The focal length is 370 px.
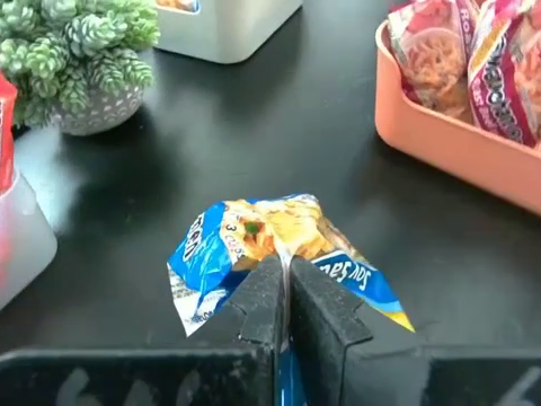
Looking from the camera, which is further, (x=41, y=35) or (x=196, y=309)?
(x=41, y=35)

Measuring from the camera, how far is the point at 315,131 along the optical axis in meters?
0.309

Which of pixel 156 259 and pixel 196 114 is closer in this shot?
pixel 156 259

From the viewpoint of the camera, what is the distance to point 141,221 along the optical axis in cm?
25.4

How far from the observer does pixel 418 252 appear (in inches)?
9.22

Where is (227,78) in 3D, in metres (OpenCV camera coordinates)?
(-0.044, -0.124, 0.363)

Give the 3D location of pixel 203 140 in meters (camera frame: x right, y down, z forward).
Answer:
(-0.057, -0.053, 0.306)

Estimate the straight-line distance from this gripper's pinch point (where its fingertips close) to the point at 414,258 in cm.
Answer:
14.9

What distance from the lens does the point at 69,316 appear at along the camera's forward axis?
210 mm

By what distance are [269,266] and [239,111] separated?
25.6 centimetres

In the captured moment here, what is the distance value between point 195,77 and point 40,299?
0.248 metres

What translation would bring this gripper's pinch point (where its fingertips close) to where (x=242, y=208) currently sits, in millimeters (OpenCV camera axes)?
(-14, -18, 22)

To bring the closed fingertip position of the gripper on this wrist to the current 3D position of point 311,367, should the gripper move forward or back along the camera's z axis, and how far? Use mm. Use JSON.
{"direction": "back", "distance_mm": 32}

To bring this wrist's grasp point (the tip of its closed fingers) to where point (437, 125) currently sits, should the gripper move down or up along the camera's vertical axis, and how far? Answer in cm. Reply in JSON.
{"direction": "up", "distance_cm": 6.9}

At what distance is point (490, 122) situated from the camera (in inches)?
9.02

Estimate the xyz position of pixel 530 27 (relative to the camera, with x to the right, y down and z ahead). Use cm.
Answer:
(13.6, -9.2, 19.8)

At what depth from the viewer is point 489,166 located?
0.776 ft

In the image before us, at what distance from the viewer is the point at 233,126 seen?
0.316 m

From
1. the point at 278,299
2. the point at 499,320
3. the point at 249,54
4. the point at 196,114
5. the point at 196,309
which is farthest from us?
the point at 249,54

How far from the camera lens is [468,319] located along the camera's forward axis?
206mm

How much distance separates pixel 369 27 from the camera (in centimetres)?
41.8

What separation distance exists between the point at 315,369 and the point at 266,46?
1.260 feet

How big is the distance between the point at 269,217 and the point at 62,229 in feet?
0.628

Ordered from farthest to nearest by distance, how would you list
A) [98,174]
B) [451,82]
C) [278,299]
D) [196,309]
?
[98,174] > [451,82] > [196,309] > [278,299]

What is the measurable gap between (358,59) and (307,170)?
16.7 centimetres

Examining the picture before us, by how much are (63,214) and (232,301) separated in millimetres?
235
